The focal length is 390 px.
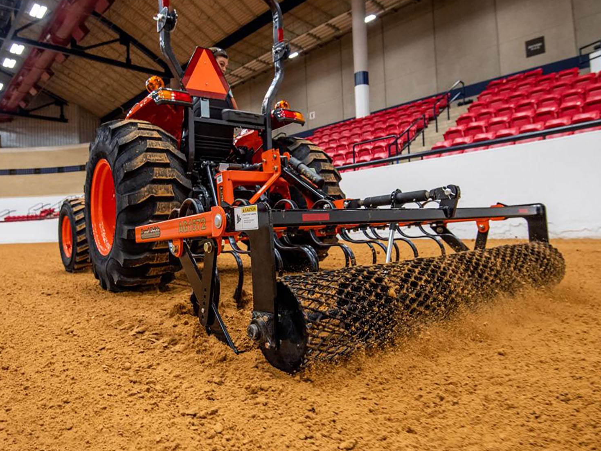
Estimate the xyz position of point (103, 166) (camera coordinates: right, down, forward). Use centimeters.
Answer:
(-155, -47, 307)

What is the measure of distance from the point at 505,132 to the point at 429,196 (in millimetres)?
5795

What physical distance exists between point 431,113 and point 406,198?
35.5 feet

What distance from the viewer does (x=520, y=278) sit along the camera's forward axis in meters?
2.11

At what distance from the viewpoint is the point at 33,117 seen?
2340 centimetres

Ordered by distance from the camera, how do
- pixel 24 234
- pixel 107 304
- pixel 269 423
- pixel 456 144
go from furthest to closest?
pixel 24 234 > pixel 456 144 > pixel 107 304 > pixel 269 423

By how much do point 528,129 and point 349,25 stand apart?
1095 centimetres

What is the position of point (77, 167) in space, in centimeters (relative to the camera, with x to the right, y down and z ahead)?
(-1310, -344, 2287)

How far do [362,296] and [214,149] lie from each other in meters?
1.94

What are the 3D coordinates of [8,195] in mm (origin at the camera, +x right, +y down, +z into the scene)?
(-16496, -1742, 22018)

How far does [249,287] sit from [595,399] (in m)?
2.07

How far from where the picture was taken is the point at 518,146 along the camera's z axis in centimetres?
492

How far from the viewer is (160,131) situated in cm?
256

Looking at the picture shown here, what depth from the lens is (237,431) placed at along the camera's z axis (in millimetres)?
1066

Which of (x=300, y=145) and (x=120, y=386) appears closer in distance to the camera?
(x=120, y=386)

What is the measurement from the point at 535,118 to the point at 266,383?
24.8ft

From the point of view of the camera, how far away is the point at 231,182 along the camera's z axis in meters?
2.30

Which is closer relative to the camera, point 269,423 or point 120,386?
point 269,423

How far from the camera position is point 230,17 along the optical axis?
14.4 m

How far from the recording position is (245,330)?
1.86 m

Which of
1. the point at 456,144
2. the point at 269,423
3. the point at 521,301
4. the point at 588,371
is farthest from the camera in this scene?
the point at 456,144

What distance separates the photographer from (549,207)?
4646 millimetres

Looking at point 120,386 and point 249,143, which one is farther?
point 249,143
